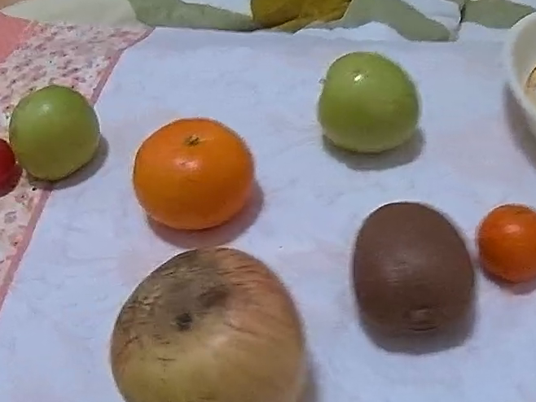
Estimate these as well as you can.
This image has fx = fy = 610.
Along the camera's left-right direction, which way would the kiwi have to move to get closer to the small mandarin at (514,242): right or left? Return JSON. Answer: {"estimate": "right"}
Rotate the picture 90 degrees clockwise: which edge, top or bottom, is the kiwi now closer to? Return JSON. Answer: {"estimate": "bottom"}
